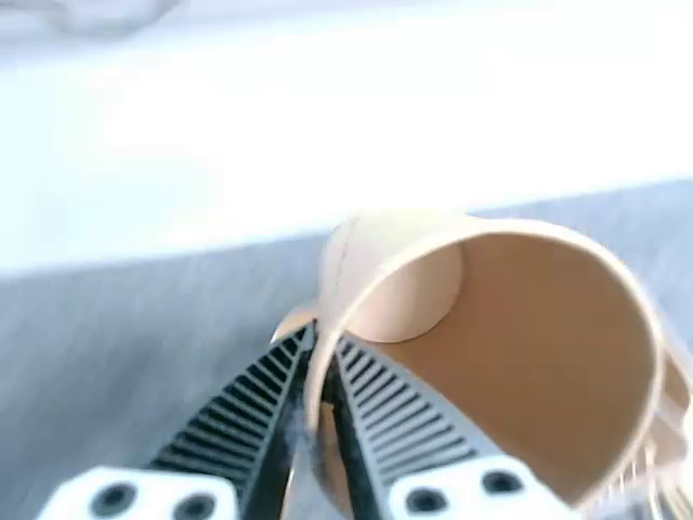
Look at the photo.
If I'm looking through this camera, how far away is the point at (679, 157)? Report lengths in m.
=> Roughly 0.535 m.
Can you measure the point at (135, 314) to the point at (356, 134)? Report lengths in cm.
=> ~26.4 cm
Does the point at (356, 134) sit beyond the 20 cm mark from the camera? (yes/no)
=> yes
